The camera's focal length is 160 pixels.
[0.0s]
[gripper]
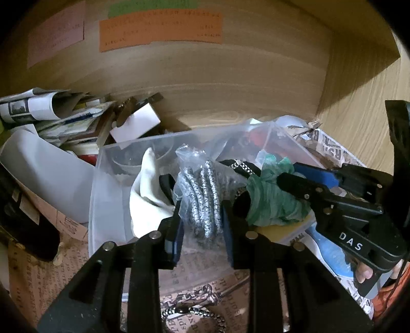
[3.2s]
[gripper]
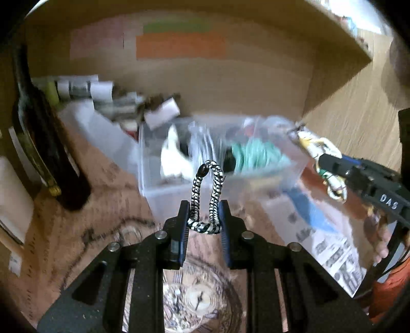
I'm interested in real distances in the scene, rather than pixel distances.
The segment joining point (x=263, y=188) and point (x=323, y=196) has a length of 15 centimetres.
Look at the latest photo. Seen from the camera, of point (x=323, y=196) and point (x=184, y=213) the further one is point (x=323, y=196).
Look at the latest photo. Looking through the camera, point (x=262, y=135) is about 33 centimetres away.
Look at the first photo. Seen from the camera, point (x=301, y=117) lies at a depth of 37 centimetres.
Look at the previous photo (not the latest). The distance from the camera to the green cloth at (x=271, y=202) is 14 centimetres.
